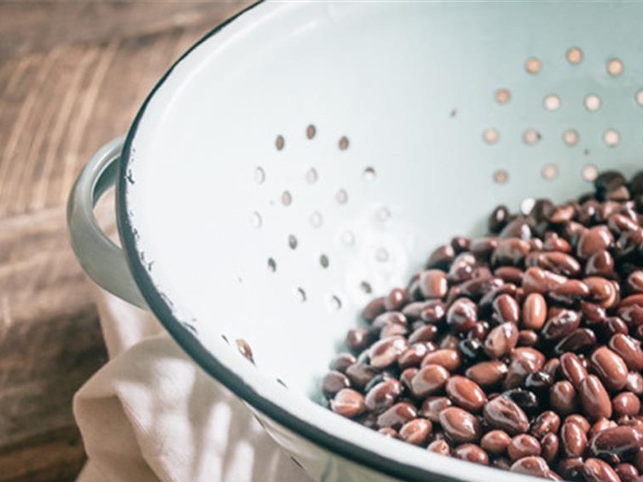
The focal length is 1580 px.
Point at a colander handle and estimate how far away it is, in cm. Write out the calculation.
Position in the image: (91, 231)
Edges: (89, 159), (112, 293)
Apparent span = sqrt((112 - 89)^2 + (293 - 159)^2) = 136 px
Actual span ≈ 4.5 cm
Depth = focal length * actual span / apparent span = 1580 * 4.5 / 136 = 52.3 cm
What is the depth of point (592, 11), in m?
0.659
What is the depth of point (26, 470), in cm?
62.8
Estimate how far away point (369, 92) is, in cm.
65.2
